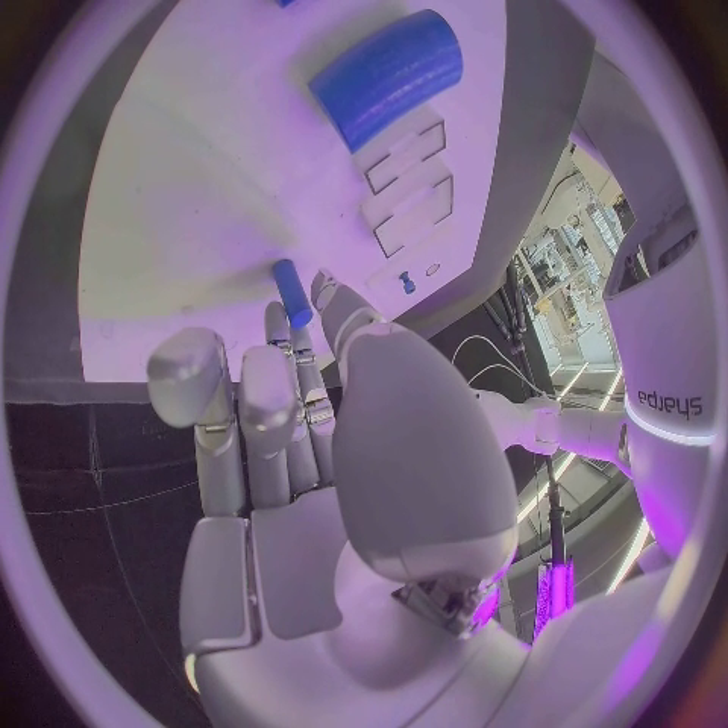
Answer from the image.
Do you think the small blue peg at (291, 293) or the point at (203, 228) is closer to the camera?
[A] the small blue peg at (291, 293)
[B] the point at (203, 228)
[B]

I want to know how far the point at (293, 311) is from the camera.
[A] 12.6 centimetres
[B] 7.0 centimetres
[A]

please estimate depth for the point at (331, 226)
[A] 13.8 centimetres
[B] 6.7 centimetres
[A]

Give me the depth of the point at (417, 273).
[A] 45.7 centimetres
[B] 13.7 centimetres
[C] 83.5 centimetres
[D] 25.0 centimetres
[D]

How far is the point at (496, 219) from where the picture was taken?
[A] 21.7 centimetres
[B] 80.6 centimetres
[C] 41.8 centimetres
[A]

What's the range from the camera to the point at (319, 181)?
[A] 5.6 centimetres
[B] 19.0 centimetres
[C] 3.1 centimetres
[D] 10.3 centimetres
[D]

